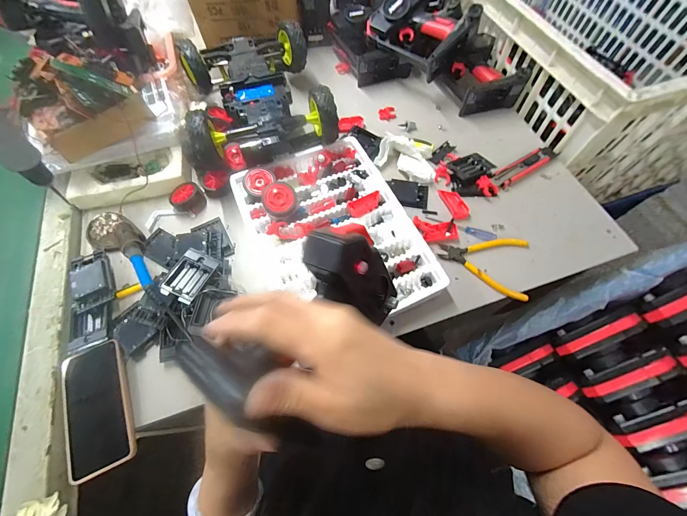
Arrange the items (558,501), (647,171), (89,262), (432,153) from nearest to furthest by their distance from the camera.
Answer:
(558,501), (89,262), (432,153), (647,171)

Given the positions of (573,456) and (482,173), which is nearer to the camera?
(573,456)

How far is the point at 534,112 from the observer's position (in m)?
0.63

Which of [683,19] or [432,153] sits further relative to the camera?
[683,19]

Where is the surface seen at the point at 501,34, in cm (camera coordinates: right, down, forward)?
(34.9, -49.2, 65.6)

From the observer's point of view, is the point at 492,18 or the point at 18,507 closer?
the point at 18,507

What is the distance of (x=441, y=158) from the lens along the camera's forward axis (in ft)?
1.97

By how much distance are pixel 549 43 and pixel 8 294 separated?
1029 mm

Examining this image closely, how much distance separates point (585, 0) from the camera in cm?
101.0

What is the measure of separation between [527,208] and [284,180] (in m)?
0.45

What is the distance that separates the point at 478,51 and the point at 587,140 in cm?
31.2

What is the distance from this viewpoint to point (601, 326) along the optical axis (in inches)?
21.55

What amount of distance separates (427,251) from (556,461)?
0.30 meters

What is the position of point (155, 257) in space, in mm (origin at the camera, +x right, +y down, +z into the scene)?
(-317, 0, 503)

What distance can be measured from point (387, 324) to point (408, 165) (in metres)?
0.32

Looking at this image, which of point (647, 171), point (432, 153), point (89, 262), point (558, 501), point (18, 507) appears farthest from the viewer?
point (647, 171)

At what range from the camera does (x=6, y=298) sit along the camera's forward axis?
0.46m

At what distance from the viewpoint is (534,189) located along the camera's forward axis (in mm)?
567

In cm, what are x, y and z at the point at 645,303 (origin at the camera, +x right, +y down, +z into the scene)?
(52.9, 8.0, 52.1)

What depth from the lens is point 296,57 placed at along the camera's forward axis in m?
0.65

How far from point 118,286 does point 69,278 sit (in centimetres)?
6.7

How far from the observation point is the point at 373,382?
17.3cm

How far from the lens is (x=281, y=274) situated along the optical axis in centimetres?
48.3
